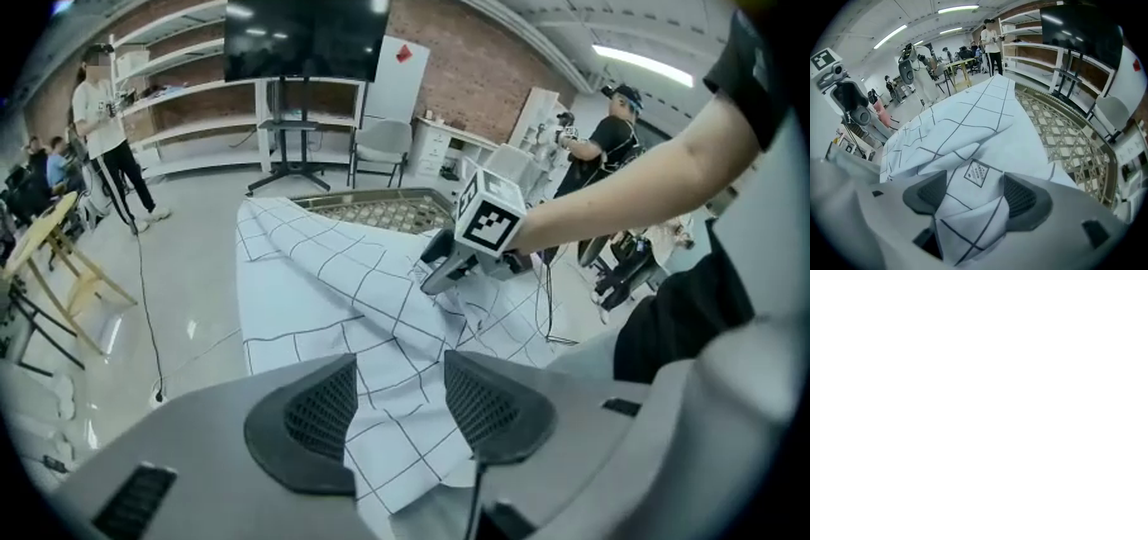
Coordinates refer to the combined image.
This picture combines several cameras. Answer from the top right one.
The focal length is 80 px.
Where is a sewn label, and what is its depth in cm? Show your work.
Position in the image: (978, 172)
Opposite edges: (972, 182), (981, 164)
Span in pixels = sqrt((981 - 972)**2 + (182 - 164)**2) = 20 px
Real span ~ 3.3 cm
Distance = focal length * real span / span in pixels = 80 * 3.3 / 20 = 13.2 cm
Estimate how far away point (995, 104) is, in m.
0.226
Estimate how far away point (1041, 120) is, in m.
0.166
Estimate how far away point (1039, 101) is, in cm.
20.6
